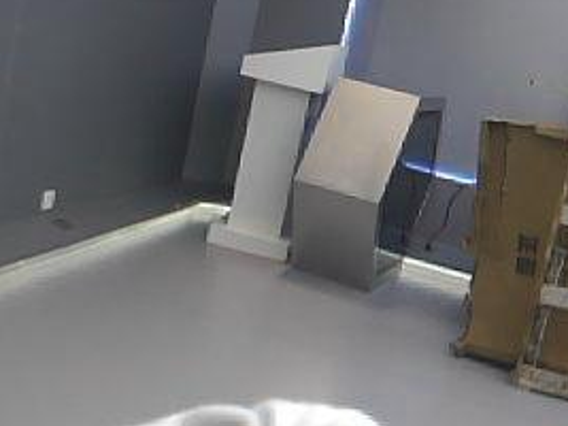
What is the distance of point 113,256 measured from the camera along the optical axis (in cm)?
502.9

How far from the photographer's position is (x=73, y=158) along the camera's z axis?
5.149m

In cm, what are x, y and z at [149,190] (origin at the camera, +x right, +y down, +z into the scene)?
(-78.7, -13.1, 615.0)

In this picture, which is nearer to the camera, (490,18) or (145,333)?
(145,333)

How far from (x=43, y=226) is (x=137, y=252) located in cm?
47.2

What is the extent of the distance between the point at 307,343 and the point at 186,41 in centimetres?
236.3

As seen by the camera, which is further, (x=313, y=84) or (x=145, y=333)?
(x=313, y=84)

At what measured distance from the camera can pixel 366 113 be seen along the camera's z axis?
5.528 m

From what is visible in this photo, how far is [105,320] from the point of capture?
4141mm

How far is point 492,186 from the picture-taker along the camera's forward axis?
4.745m

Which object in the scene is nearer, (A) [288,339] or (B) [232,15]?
(A) [288,339]

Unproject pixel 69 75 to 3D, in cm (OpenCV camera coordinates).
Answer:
(-100.1, -63.9, 490.4)

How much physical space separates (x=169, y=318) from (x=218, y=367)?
0.506m

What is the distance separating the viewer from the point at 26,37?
448.6 cm

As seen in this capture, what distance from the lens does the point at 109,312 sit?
4235mm

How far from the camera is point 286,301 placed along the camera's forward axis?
495.5cm

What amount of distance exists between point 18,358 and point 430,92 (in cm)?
315.6

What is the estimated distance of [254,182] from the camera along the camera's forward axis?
5.874m

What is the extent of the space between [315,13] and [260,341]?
257.8 centimetres

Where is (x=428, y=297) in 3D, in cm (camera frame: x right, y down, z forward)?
(77.1, 44.9, 559.9)

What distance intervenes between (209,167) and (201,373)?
2863mm
